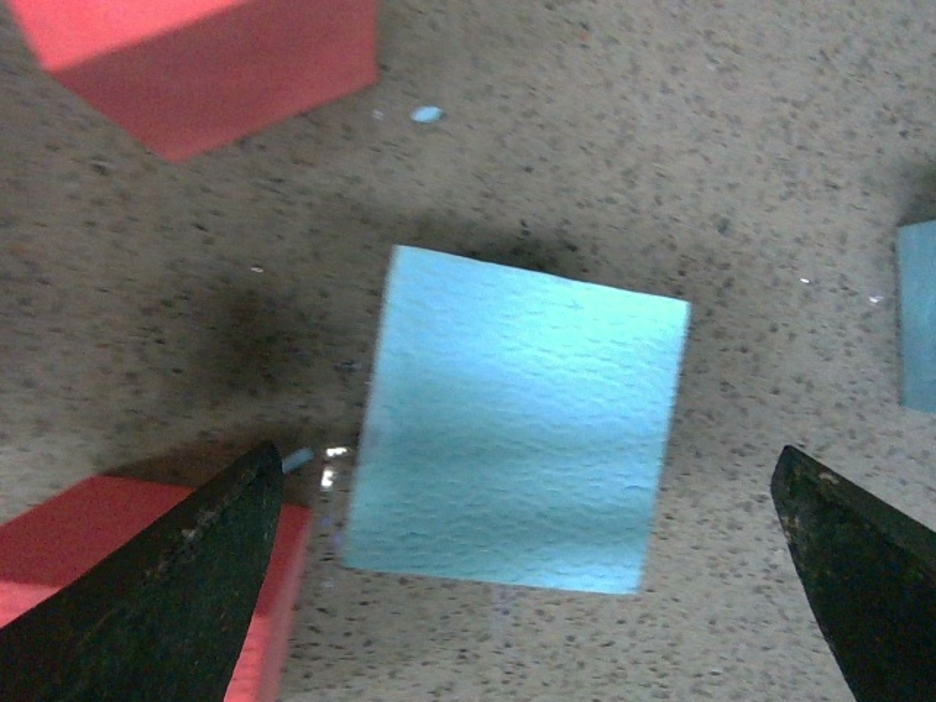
[INFO] fingertips to the red cube at pixel (190,73) along approach axis: 50 mm
[INFO] left or right from the jaws to the red cube at pixel (190,73): left
[INFO] the red cube at pixel (190,73) vertical offset from gripper line, end-effector frame: 59 mm up
